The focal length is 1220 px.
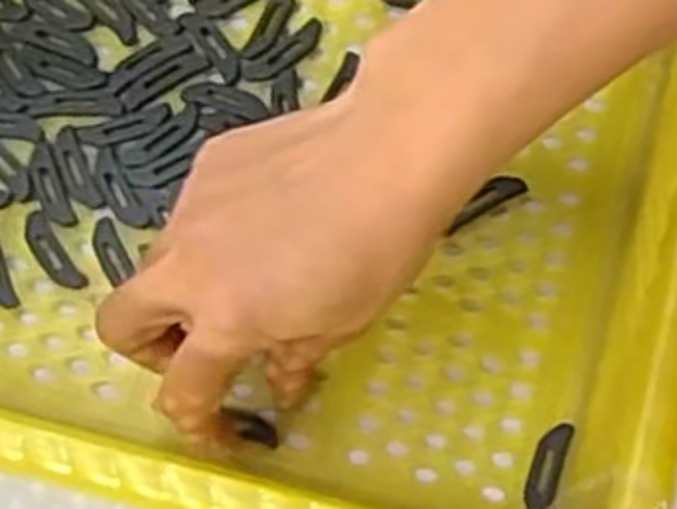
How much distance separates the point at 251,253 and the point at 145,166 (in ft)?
0.408

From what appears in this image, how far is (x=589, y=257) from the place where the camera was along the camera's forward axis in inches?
17.20

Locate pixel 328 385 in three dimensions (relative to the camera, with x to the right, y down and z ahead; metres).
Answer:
(-0.003, 0.046, 0.432)

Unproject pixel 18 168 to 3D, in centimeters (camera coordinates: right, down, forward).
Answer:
(-11.9, -3.2, 47.4)

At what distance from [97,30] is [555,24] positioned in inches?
9.23

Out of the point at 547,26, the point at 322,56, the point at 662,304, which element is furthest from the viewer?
the point at 322,56

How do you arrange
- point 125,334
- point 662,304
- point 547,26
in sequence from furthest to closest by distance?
point 125,334 → point 662,304 → point 547,26

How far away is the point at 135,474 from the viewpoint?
0.342 meters

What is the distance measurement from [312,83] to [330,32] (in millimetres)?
24

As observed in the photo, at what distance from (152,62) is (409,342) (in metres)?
0.149

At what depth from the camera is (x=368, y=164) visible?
340mm

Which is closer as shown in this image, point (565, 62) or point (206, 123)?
point (565, 62)

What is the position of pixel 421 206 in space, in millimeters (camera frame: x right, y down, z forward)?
(23, -13, 340)

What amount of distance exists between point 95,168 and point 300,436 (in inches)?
5.12

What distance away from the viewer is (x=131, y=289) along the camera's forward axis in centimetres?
38.3

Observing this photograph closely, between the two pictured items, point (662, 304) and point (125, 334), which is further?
point (125, 334)

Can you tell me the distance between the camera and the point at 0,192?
471mm

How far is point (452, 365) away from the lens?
431 mm

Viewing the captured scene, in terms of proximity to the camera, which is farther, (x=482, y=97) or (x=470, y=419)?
(x=470, y=419)

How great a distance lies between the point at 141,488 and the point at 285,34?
8.12 inches

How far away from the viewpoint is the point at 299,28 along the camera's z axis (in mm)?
482

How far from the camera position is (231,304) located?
358 mm

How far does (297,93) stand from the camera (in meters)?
0.472
